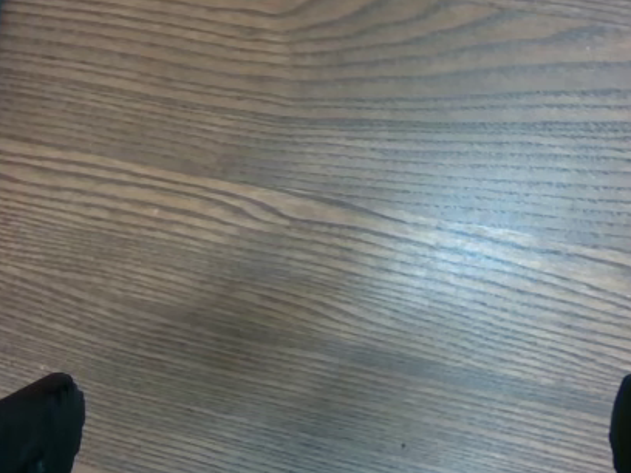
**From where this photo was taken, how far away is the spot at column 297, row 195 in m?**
0.27 metres.

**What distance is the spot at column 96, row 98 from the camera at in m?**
0.29 metres.

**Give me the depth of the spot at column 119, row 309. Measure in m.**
0.28 metres.

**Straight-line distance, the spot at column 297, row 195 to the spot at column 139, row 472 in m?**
0.17 metres.

